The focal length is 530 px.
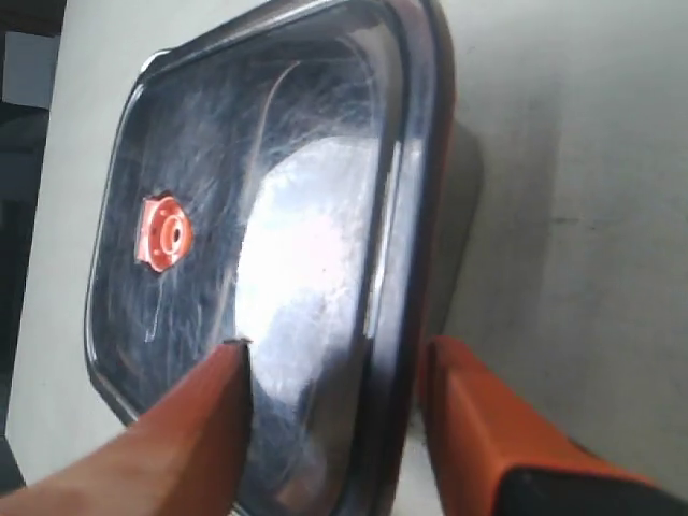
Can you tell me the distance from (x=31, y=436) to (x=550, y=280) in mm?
735

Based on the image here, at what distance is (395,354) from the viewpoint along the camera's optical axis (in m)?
0.106

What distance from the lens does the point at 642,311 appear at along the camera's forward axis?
0.143 metres

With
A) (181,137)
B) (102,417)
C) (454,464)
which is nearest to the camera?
(454,464)

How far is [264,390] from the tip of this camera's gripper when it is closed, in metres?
0.037

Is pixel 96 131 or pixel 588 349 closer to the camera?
pixel 588 349

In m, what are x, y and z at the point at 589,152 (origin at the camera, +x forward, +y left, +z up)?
(0.160, -0.074, 0.025)

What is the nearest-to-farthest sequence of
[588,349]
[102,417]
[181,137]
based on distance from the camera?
1. [588,349]
2. [181,137]
3. [102,417]

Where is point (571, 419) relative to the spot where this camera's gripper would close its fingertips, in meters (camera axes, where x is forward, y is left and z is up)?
(0.034, -0.067, -0.021)

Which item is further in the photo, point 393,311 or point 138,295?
point 138,295

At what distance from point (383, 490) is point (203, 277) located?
106 millimetres

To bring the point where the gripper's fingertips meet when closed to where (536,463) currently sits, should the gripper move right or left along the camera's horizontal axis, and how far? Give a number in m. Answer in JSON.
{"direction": "right", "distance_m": 0.026}

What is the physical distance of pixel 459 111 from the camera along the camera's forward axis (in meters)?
0.202

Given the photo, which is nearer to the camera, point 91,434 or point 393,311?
point 393,311

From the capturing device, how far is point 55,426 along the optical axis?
604 mm

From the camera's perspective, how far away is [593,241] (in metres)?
0.156

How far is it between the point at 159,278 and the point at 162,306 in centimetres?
1.3

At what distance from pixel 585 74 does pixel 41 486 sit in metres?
0.170

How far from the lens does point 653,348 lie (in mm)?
140

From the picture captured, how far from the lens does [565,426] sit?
0.156m

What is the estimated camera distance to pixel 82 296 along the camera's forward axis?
0.579 meters

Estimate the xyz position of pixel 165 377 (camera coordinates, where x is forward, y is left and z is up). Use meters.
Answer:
(0.198, 0.066, -0.053)

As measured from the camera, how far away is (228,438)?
0.092 m

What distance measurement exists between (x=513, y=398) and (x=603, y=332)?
0.074 meters

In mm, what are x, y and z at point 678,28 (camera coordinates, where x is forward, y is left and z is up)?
(145, -92, 56)

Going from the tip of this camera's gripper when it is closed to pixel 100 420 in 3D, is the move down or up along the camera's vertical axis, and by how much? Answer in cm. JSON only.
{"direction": "down", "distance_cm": 13.8}

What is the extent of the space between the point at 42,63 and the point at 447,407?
5.524ft
